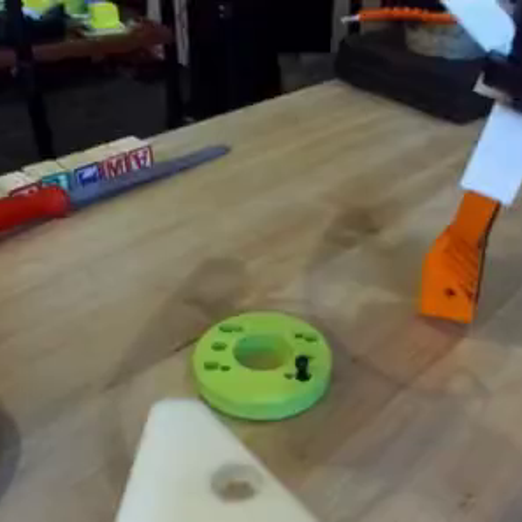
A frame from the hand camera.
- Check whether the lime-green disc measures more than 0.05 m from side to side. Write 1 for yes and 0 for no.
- 1
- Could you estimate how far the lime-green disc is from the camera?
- 0.430 m
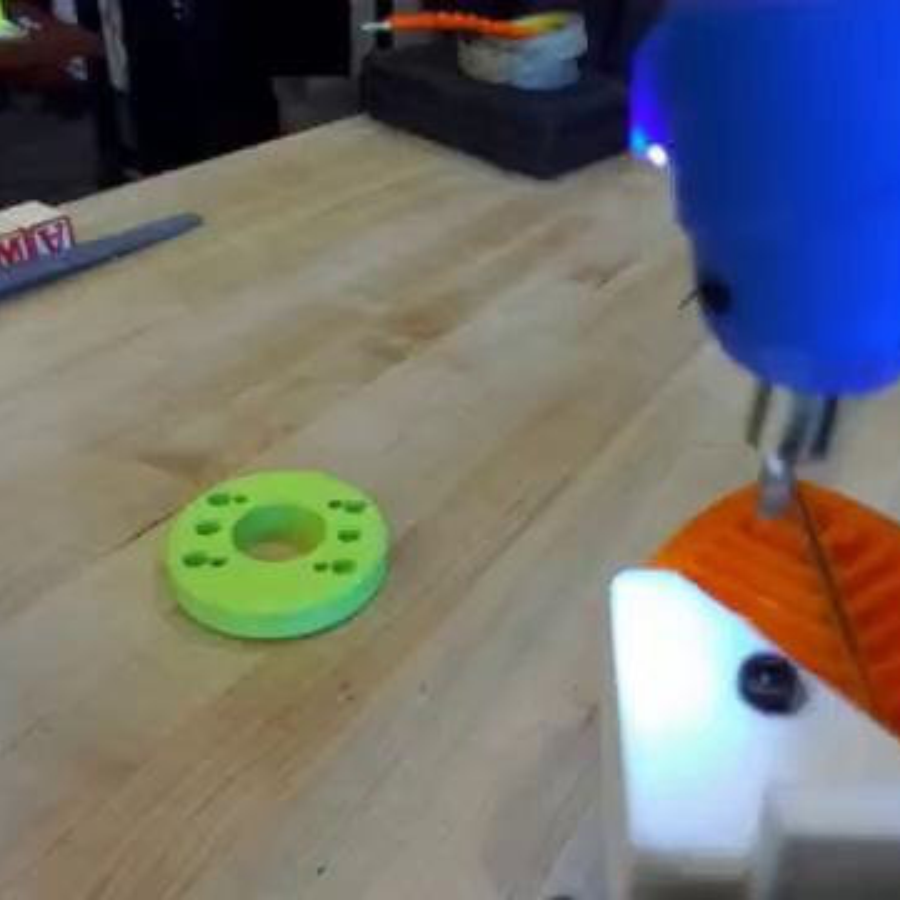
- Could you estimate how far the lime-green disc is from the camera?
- 0.401 m
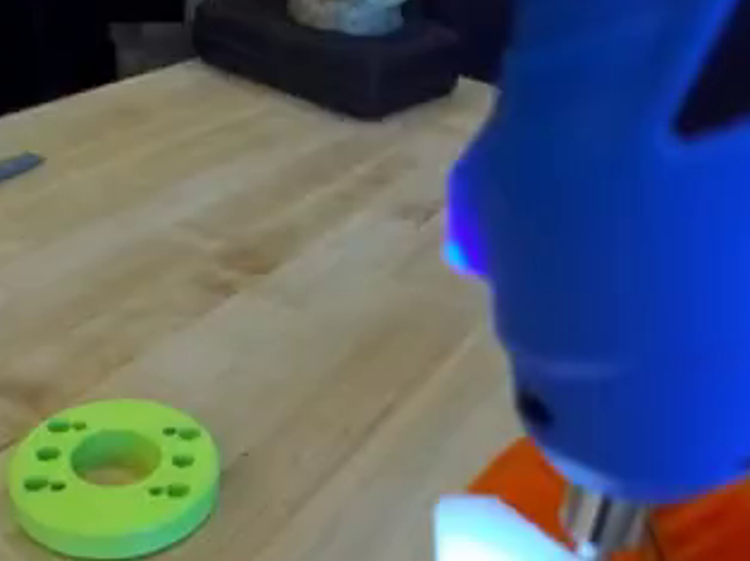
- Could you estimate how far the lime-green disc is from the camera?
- 0.401 m
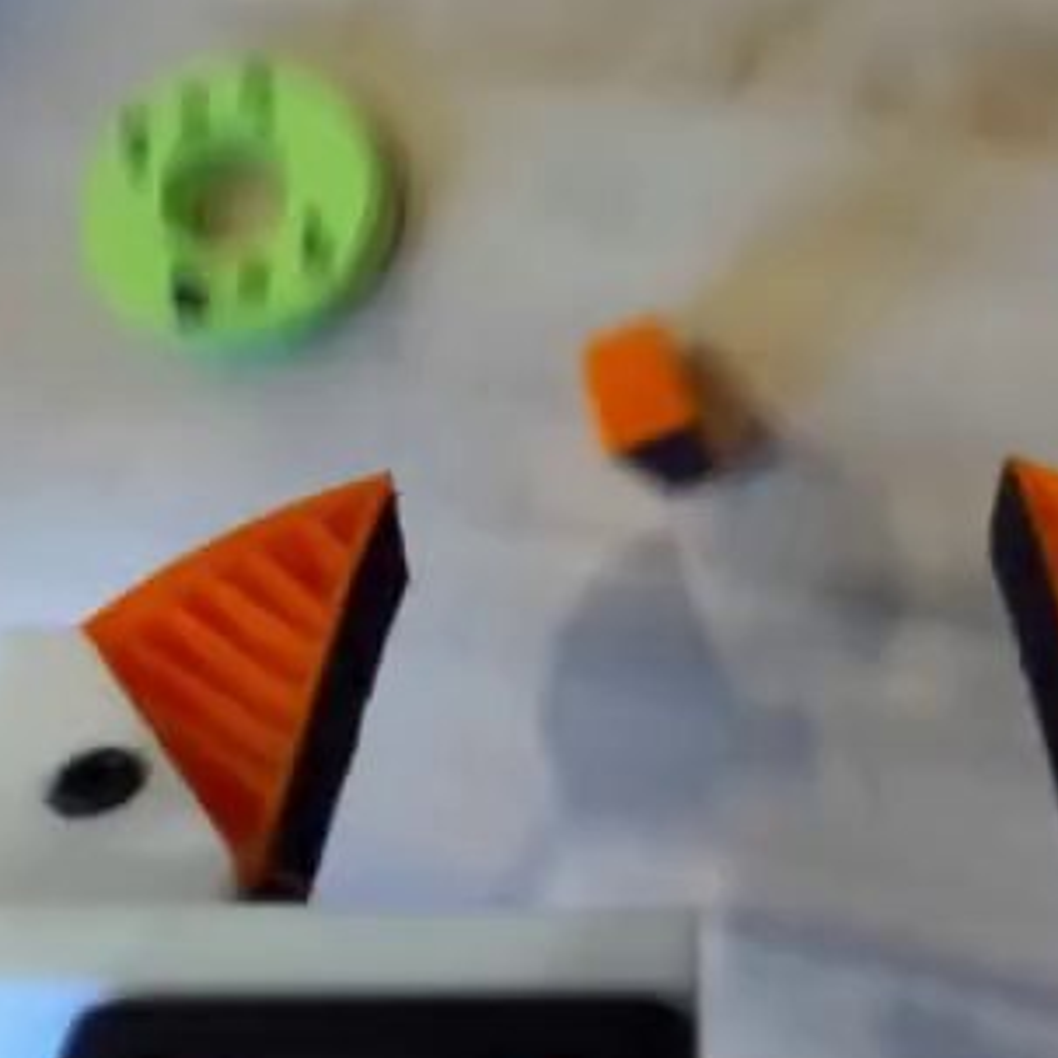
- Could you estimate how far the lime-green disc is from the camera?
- 0.372 m
